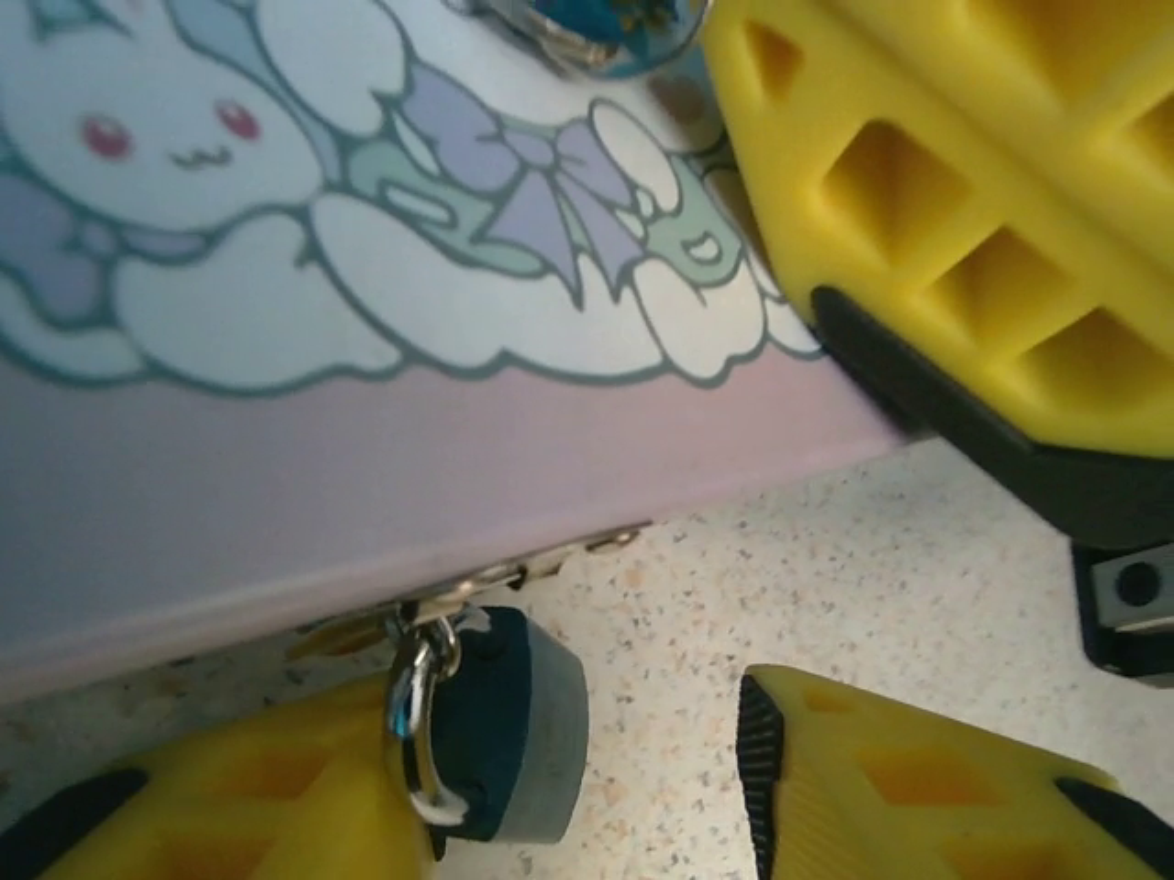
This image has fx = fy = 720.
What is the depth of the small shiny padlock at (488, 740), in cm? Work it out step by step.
Actual span ≈ 2.5 cm
Endpoints: (488, 609), (488, 840)
Span in the image = 840 - 609 = 231 px
Depth = focal length · actual span / span in the image = 720 · 2.5 / 231 = 7.8 cm
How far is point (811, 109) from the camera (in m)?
0.055
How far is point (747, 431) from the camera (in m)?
0.059
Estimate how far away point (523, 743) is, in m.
0.077
